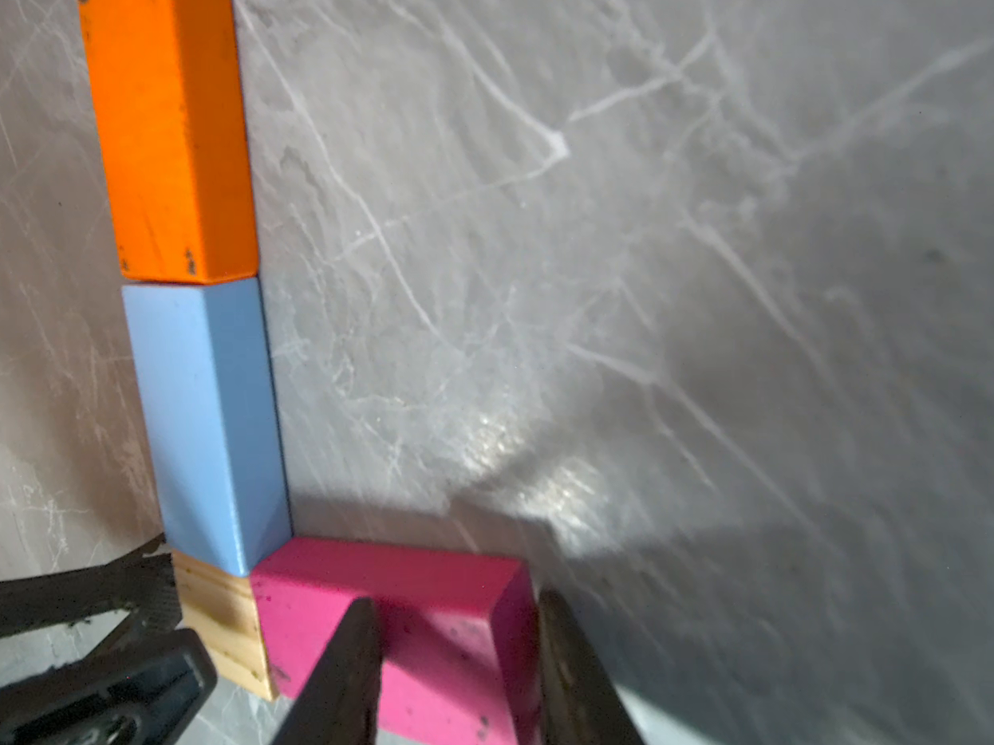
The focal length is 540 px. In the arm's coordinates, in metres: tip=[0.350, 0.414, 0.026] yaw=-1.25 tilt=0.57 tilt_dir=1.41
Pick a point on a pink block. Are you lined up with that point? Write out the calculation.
Pink block: at (452, 603)
Going straight down, the gripper lands at: (463, 627)
Offset right in the picture ≈ 0.000 m
Offset up in the picture ≈ 0.007 m
Picture right, in the arm's axes = (cos(yaw), sin(yaw)) = (cos(-1.25), sin(-1.25)) = (0.315, -0.949)
Picture up, in the arm's axes = (-sin(yaw), cos(yaw)) = (0.949, 0.315)
Move = offset right * picture right + offset up * picture up = 0.000 * (0.315, -0.949) + 0.007 * (0.949, 0.315) = (0.007, 0.002) m
Goal = tip + move = (0.350, 0.414) + (0.007, 0.002) = (0.357, 0.416) m
Distance to move = sqrt(0.007^2 + 0.002^2) = 0.007 m
Lined up (within 0.02 m)? 0.007 < 0.02, so yes
